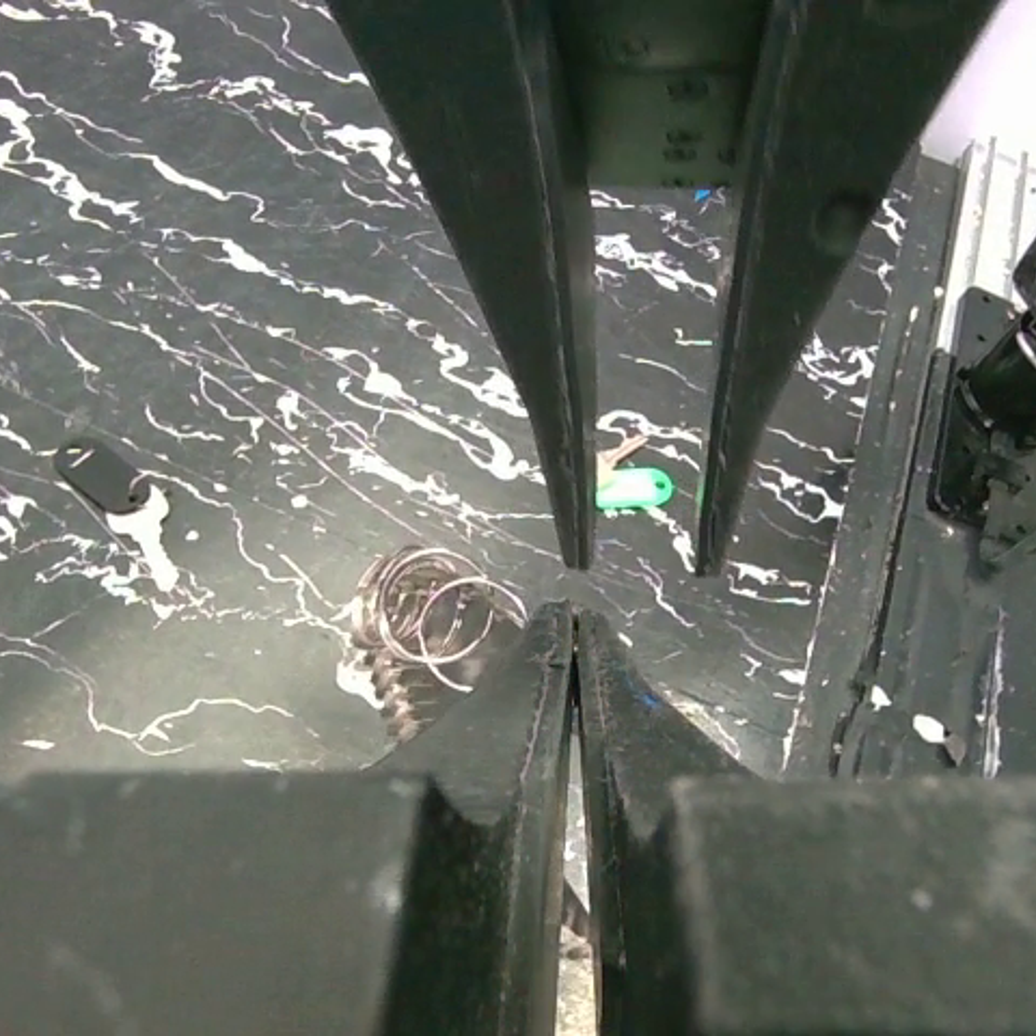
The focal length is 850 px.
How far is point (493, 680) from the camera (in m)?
0.106
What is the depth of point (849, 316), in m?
0.550
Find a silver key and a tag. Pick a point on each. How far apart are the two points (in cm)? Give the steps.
Silver key: at (141, 527), depth ≈ 37.2 cm
Tag: at (635, 486), depth ≈ 44.2 cm
Offset across the image ≈ 22.4 cm
Depth offset = 44.2 − 37.2 = 7.0 cm
Total distance = √(offset across the image² + depth offset²) = √(22.4² + 7.0²) = 23.5 cm
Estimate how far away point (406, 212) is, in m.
0.502
